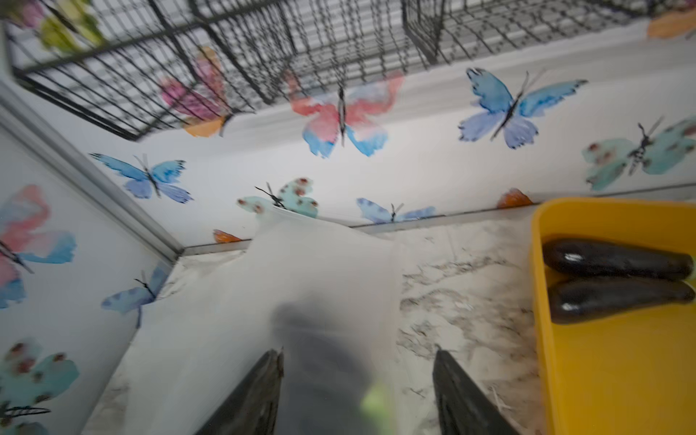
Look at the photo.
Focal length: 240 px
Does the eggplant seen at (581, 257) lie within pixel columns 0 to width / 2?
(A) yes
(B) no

(B)

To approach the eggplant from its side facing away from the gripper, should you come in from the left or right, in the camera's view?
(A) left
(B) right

(B)

